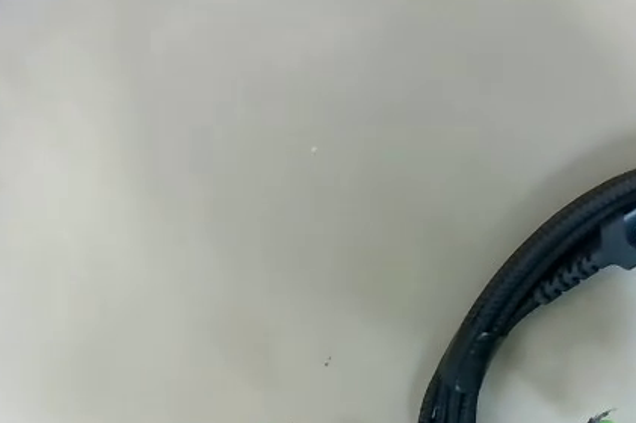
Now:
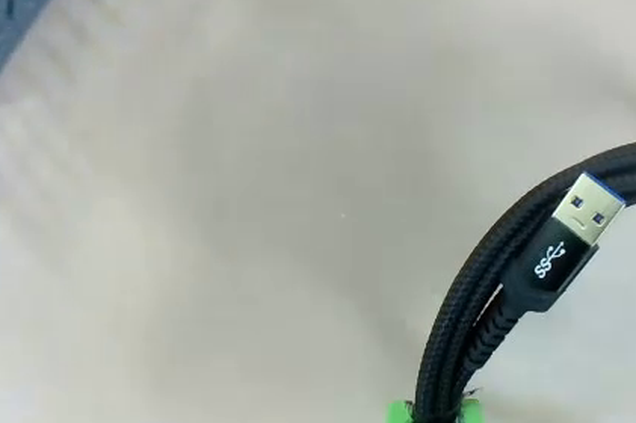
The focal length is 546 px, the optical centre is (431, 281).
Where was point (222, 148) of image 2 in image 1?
[157, 64]
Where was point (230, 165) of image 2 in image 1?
[166, 85]
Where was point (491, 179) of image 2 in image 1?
[531, 95]
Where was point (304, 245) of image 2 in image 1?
[263, 192]
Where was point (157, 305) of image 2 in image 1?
[90, 274]
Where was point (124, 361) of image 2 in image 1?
[61, 343]
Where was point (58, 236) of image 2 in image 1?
out of view
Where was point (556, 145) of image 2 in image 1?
[626, 50]
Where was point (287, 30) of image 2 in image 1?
out of view
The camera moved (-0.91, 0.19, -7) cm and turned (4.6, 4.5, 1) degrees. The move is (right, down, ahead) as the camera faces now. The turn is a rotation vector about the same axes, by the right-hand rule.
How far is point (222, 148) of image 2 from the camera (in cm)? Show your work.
Same point in image 1: (157, 64)
Lens distortion: too large to triangulate
Depth ≈ 21.0 cm
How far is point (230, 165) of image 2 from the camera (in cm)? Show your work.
Same point in image 1: (166, 85)
Lens distortion: too large to triangulate
Depth ≈ 21.2 cm
